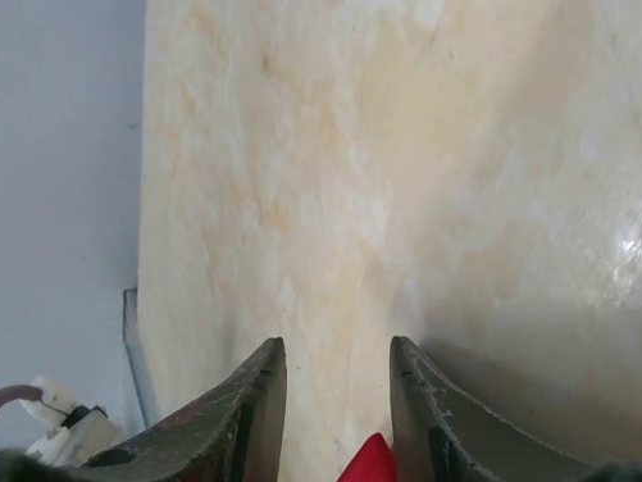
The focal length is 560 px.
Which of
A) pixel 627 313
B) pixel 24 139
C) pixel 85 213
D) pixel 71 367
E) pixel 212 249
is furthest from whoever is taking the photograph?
pixel 71 367

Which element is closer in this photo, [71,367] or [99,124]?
[99,124]

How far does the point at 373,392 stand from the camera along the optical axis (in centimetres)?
16.6

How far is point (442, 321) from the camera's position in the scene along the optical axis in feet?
0.44

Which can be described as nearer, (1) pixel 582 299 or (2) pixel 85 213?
(1) pixel 582 299

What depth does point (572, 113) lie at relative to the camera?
96mm

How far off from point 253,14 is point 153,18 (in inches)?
7.69

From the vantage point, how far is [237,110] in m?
0.26

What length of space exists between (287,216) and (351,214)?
0.166ft

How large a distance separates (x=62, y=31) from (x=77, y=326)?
13.48 inches

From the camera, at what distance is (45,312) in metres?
0.63

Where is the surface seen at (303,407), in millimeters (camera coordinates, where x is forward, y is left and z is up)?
(217, 7, -66)

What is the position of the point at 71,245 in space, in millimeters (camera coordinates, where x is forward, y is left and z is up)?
(591, 259, -5)

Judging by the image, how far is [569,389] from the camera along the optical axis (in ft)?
0.33

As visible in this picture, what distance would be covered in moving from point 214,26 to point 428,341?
0.20 m

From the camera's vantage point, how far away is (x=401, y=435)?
127 millimetres

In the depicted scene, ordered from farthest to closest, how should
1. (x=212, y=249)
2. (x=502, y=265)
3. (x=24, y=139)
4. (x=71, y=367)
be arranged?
(x=71, y=367) > (x=24, y=139) > (x=212, y=249) > (x=502, y=265)

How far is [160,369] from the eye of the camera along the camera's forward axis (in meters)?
0.51

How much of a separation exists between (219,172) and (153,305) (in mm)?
251

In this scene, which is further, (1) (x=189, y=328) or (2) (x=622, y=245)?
(1) (x=189, y=328)

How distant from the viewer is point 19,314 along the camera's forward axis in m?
0.62

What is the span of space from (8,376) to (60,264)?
0.583ft

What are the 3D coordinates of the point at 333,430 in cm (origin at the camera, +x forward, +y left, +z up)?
(19.3, -0.5, -6.7)
